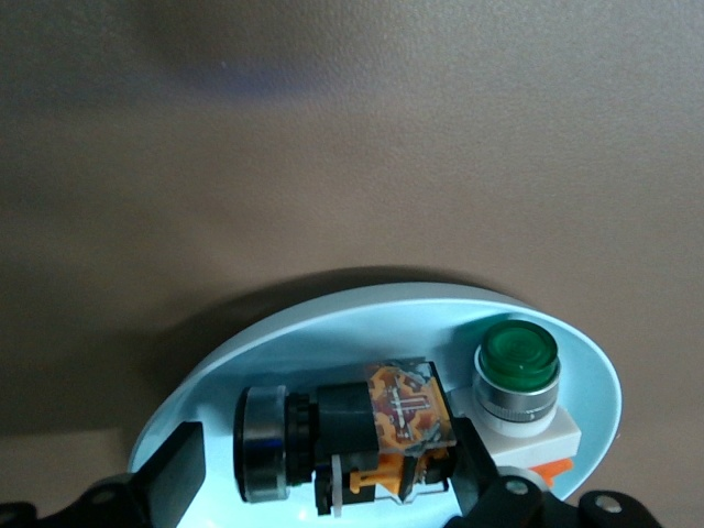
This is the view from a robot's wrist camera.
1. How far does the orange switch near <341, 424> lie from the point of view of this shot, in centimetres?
It's 12.8 centimetres away.
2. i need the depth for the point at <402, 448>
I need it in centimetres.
12.4 centimetres.
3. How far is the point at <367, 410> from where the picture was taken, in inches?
5.2 inches or so.
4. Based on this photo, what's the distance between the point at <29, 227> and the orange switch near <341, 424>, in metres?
Estimated: 0.098 metres.
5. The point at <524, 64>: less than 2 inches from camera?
no
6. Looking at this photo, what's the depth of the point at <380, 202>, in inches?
That's 4.5 inches.
